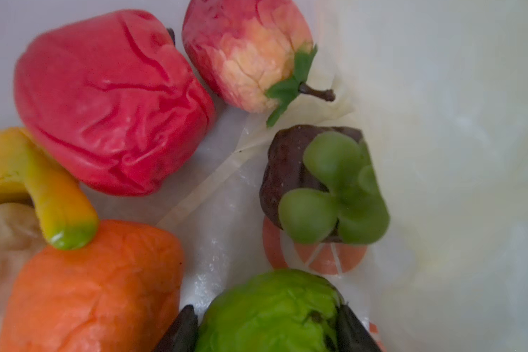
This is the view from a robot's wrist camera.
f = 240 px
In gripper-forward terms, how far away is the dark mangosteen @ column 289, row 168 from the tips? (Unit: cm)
2.5 centimeters

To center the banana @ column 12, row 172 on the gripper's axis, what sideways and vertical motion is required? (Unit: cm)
left by 10.8 centimeters, up by 4.6 centimeters

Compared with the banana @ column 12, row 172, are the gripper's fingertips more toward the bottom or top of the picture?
bottom

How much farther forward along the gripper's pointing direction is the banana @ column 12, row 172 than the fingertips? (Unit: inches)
1.0 inches

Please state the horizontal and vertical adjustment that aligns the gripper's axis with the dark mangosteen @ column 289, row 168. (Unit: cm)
right by 0.7 centimeters, up by 4.8 centimeters

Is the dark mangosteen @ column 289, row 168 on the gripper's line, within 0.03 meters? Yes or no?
no

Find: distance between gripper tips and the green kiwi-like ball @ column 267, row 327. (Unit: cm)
3.0 centimeters

